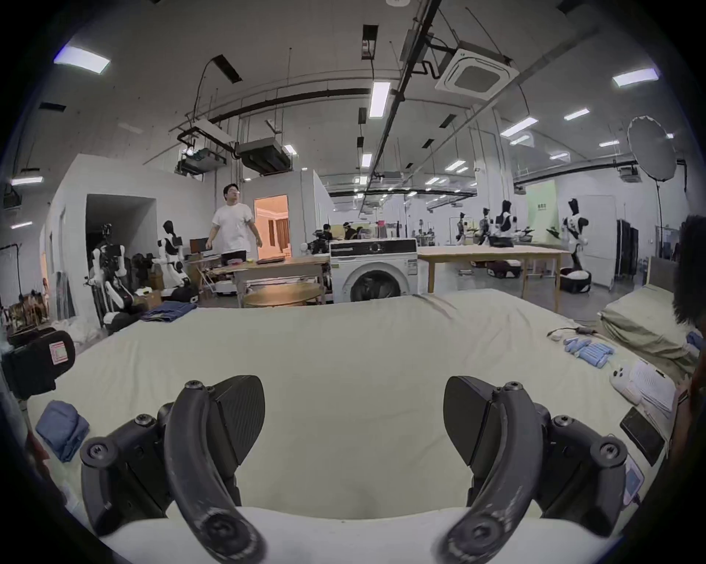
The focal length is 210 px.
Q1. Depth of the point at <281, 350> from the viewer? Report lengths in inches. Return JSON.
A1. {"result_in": 22.0}

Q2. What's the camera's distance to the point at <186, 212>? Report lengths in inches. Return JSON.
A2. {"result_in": 162.2}

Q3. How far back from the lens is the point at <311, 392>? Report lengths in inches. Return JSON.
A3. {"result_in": 15.1}

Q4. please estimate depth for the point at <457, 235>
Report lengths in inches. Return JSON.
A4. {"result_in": 240.6}

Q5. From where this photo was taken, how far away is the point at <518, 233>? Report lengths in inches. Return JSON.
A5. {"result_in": 127.0}

